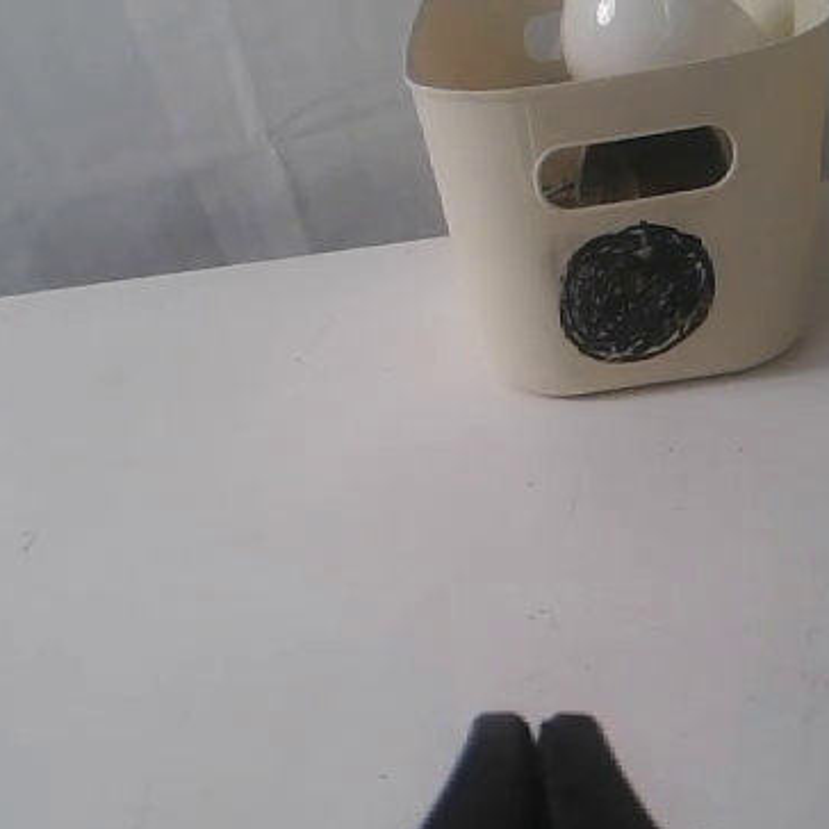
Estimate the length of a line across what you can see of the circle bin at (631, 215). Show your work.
Actual span: about 15.8 cm
Edges: (442, 198), (818, 198)
Span in pixels = 818 - 442 = 376 px
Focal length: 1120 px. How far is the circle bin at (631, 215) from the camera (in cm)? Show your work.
Depth = focal length * actual span / span in pixels = 1120 * 15.8 / 376 = 47.1 cm
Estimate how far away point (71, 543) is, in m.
0.478
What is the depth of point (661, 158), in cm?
45.2
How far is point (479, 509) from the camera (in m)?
0.456
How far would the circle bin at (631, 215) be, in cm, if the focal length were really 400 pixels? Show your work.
Depth = focal length * actual span / span in pixels = 400 * 15.8 / 376 = 16.8 cm
